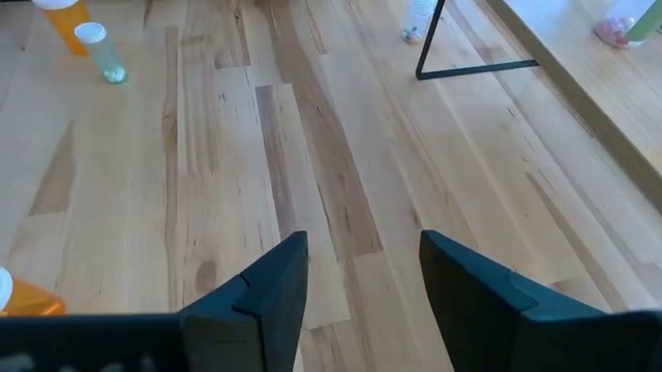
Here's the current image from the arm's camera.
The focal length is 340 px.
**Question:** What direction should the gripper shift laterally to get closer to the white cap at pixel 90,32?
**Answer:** left

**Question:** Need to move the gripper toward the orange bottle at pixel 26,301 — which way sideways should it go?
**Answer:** left

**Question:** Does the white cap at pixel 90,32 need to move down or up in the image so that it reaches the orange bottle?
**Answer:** down

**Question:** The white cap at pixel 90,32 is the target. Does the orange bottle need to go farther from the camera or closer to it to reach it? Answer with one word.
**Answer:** farther

